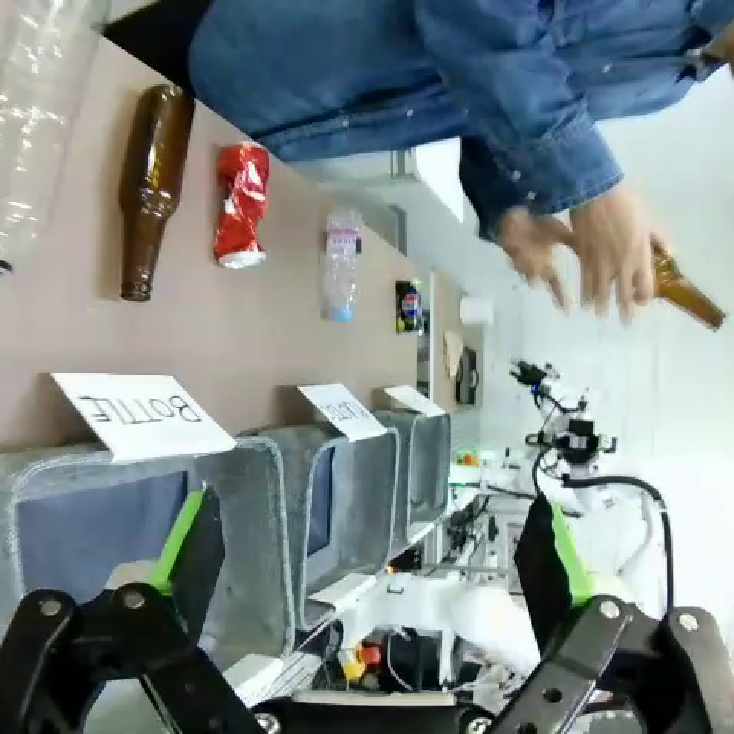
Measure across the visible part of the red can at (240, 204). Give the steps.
Physical size ≈ 4.9 cm
Edge pixels: (223, 204), (265, 206)
Apparent size = √((265 - 223)² + (206 - 204)²) = 42 px
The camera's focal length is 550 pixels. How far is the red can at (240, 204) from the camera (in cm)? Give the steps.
Distance = focal length · physical size / apparent size = 550 · 4.9 / 42 = 64.2 cm
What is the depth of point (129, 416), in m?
0.400
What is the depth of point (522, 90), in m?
0.440
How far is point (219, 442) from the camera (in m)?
0.456
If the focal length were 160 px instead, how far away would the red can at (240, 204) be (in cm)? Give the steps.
Distance = focal length · physical size / apparent size = 160 · 4.9 / 42 = 18.7 cm
